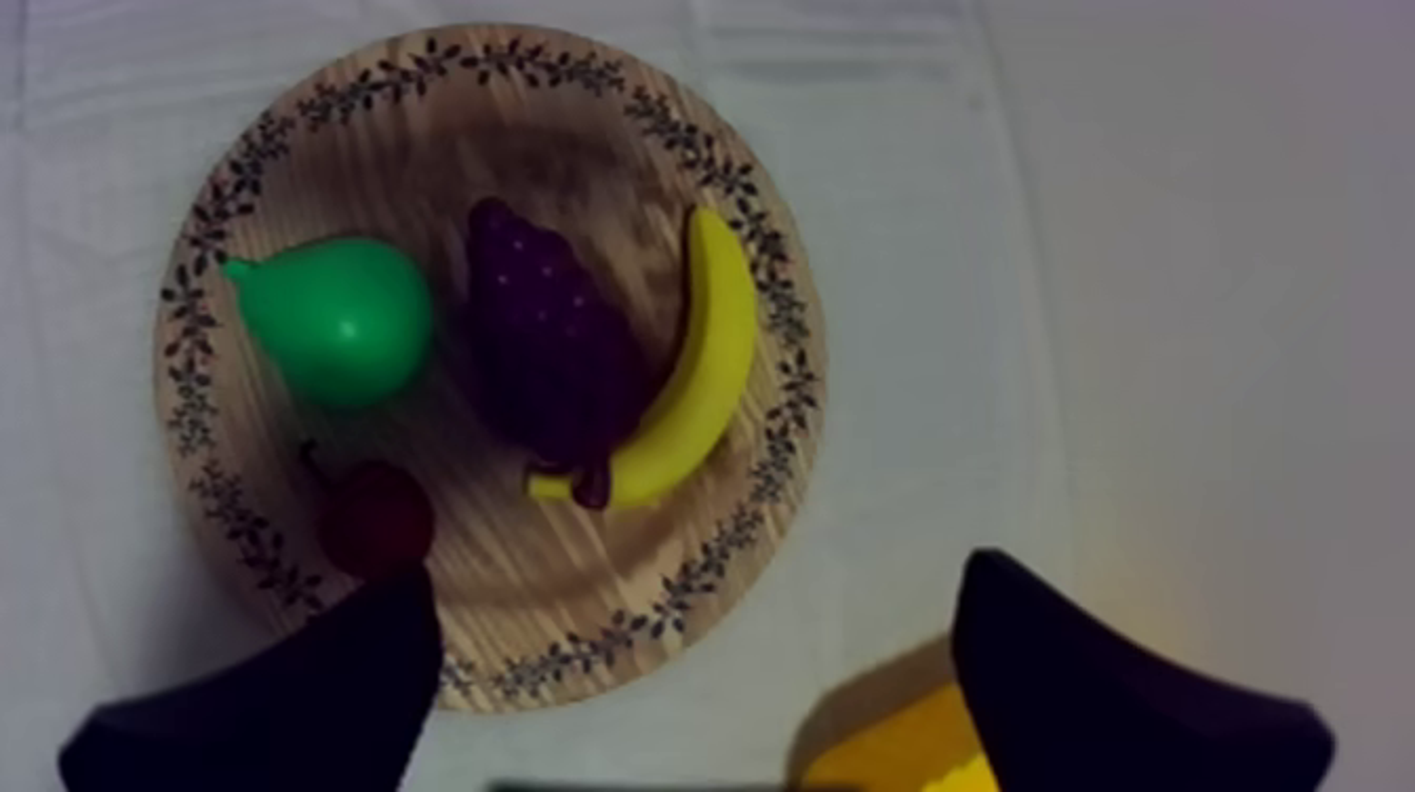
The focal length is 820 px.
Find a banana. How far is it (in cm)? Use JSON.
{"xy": [660, 456], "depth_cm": 34.1}
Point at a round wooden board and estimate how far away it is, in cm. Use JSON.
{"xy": [468, 110], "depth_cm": 33.4}
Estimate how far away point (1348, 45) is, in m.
0.297
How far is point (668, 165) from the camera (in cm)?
37.0
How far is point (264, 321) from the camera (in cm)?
27.4
